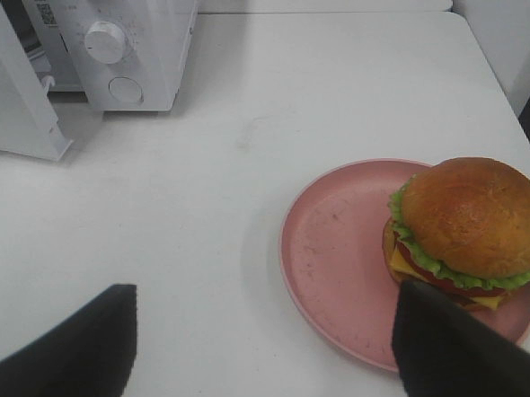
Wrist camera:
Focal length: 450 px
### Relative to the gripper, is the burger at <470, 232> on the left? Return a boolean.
false

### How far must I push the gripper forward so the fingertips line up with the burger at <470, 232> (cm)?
about 16.7 cm

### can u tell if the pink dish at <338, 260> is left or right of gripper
right

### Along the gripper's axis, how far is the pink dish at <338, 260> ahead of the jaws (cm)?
about 25.1 cm

